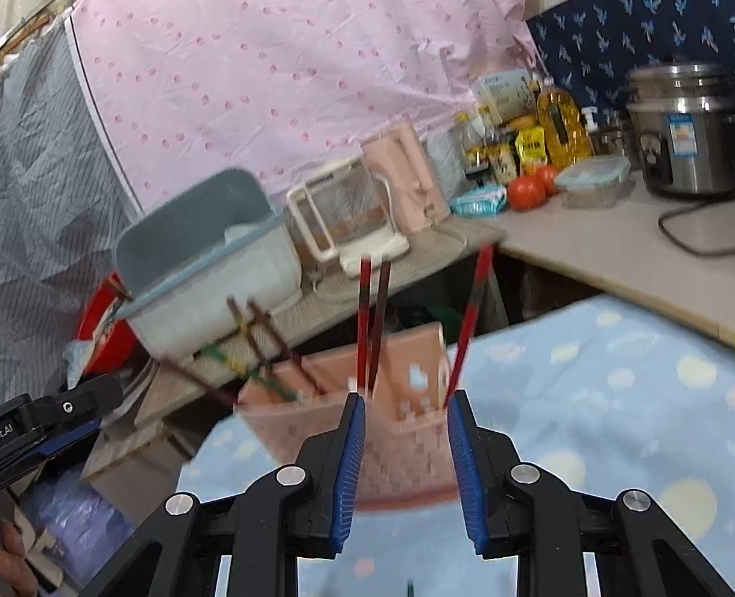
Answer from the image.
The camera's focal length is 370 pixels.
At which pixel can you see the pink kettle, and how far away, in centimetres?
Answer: x=403, y=179, 79 cm
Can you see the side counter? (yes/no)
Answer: yes
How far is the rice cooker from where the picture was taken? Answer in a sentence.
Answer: It's roughly 42 cm from the lens.
